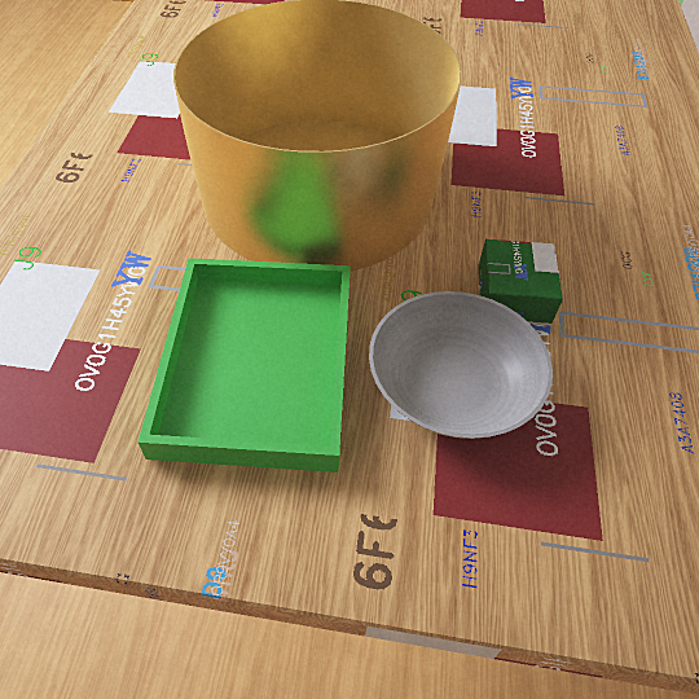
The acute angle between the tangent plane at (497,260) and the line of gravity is 90 degrees.
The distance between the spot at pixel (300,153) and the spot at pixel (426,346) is 18.4 centimetres.
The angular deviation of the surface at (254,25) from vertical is 1 degree.
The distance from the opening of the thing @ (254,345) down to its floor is 1.9 centimetres.
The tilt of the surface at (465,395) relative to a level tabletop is 0 degrees.
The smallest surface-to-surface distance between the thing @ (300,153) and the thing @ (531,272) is 6.3 centimetres.
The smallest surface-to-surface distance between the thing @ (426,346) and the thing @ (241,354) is 2.0 centimetres.
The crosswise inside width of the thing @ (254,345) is 12.9 centimetres.
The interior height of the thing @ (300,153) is 12.8 centimetres.
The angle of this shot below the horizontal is 53 degrees.
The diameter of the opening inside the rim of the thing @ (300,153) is 24.2 centimetres.
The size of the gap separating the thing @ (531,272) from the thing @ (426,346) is 0.6 centimetres.
